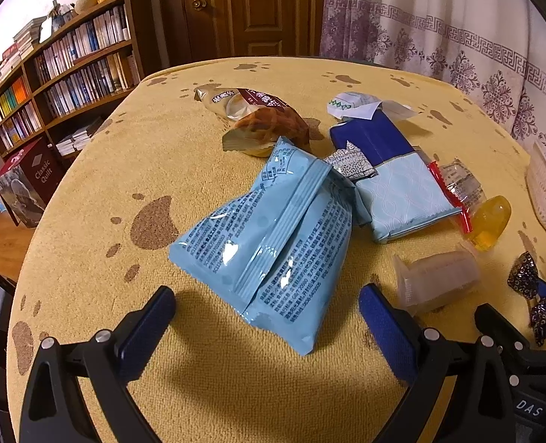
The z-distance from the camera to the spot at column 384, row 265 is 5.0 inches.
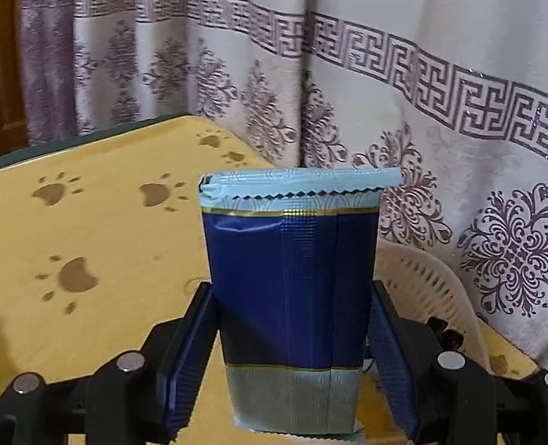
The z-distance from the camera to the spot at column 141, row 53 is 21.5 inches.
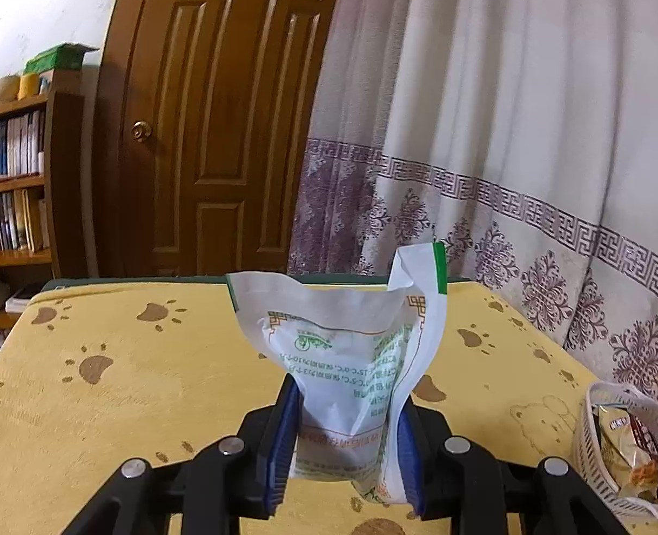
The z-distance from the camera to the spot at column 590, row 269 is 15.8 inches.
